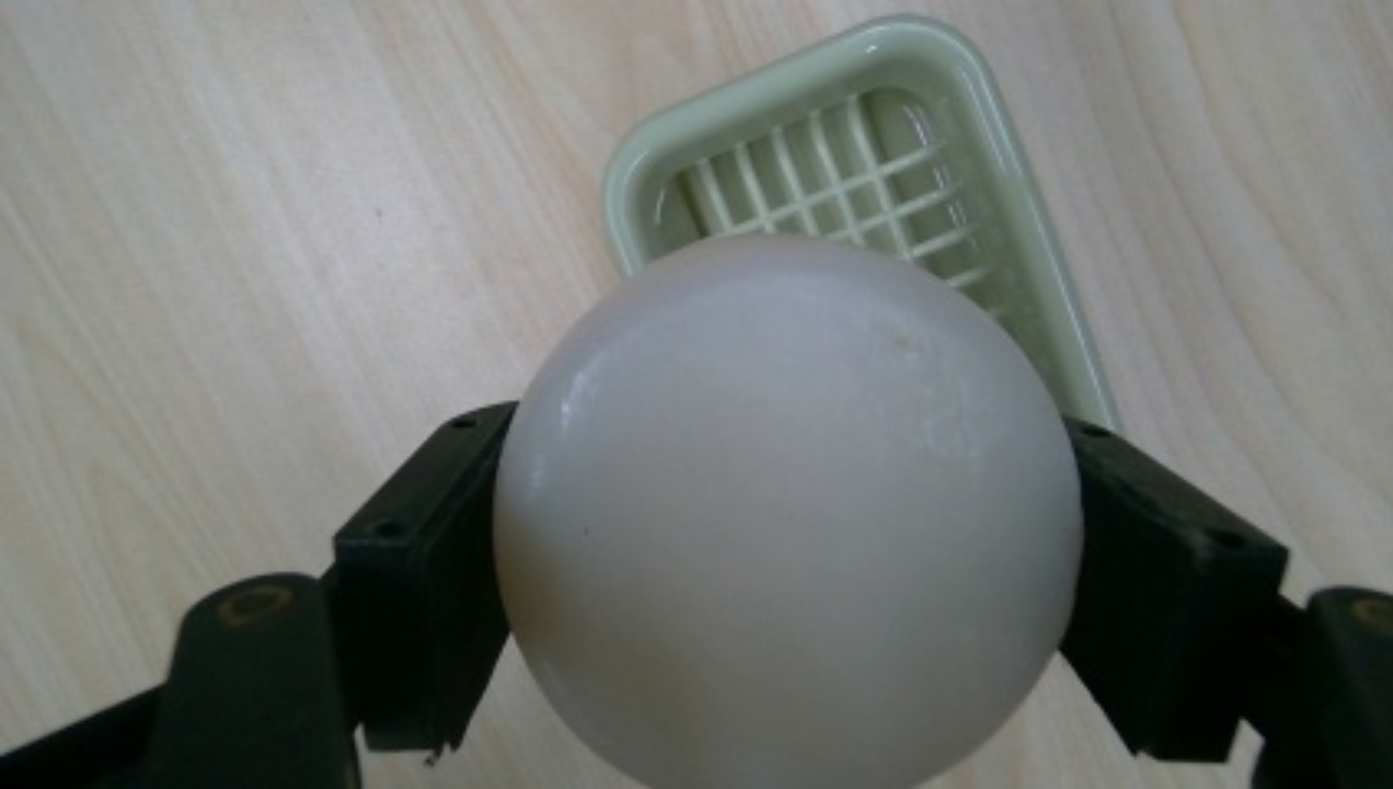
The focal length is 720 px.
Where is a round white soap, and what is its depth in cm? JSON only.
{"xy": [790, 517], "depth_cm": 7.2}
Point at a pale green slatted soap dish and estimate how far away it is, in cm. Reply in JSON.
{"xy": [852, 146], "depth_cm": 15.1}
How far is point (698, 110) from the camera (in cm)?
13.8
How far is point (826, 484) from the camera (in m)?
0.07
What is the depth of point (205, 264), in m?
0.18
